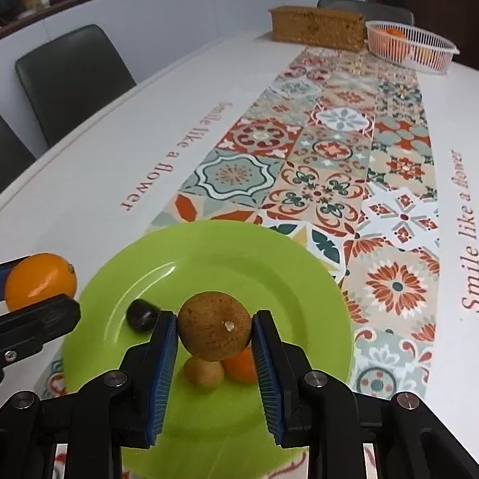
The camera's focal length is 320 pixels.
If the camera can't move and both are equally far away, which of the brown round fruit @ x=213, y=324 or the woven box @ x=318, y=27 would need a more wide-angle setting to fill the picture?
The woven box
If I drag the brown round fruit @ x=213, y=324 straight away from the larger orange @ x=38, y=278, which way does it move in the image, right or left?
Right
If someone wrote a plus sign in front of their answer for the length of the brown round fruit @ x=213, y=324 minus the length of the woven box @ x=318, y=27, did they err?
Yes
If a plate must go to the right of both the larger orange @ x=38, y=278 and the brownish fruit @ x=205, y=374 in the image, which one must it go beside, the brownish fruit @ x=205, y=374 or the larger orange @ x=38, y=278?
The brownish fruit
